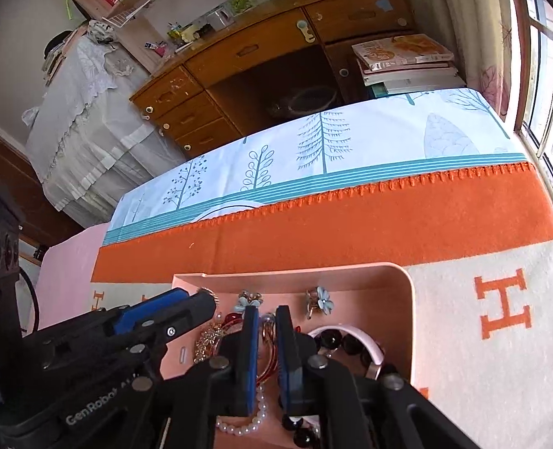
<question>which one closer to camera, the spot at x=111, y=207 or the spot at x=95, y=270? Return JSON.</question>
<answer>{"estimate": "spot at x=95, y=270"}</answer>
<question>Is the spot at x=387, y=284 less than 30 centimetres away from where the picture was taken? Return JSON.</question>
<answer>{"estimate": true}</answer>
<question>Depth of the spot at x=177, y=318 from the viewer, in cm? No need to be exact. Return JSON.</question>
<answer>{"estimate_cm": 12}</answer>
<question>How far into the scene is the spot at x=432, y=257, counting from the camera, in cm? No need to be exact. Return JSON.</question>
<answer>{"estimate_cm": 15}</answer>
